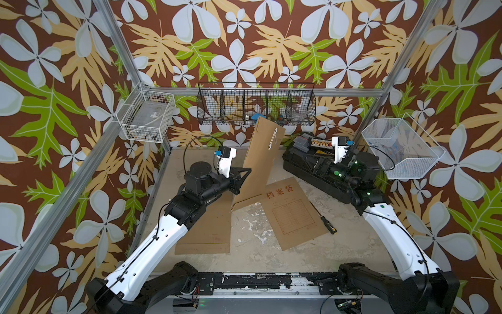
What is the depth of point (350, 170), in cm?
59.3
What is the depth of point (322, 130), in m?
1.159
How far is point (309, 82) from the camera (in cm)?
92.2
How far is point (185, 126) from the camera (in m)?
1.136
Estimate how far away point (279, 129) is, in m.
0.705
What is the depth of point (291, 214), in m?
0.940
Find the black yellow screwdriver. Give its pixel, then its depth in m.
(333, 230), 0.869 m
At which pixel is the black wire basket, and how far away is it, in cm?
(245, 103), 98.5 cm
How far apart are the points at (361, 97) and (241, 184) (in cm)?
82.7
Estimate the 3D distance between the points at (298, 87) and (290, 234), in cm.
70.9
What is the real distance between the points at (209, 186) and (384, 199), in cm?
48.7
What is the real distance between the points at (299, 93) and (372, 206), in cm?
63.4
